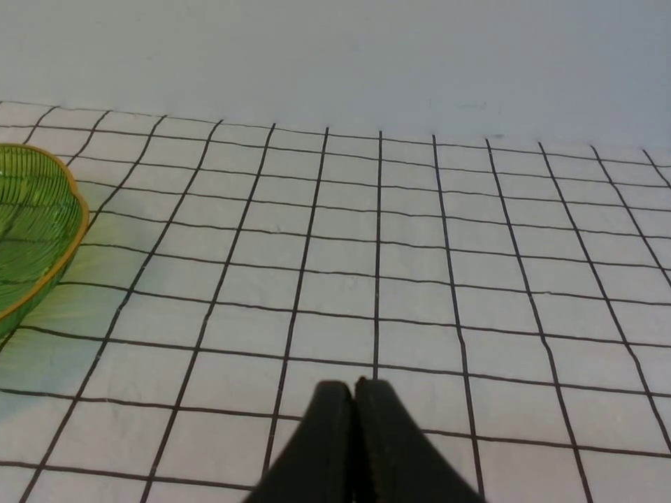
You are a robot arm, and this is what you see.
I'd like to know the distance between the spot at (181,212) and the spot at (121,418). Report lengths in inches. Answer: The direct distance between the spot at (181,212) and the spot at (121,418) works out to 7.3 inches.
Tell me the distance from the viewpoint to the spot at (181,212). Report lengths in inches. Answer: Looking through the camera, the spot at (181,212) is about 17.6 inches away.
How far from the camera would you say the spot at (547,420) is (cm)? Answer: The spot at (547,420) has a depth from the camera of 31.6 centimeters.
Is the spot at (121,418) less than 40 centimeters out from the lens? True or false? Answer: true
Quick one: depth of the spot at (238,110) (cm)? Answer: The camera is separated from the spot at (238,110) by 57.0 centimeters.
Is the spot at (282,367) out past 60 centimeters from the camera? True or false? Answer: false
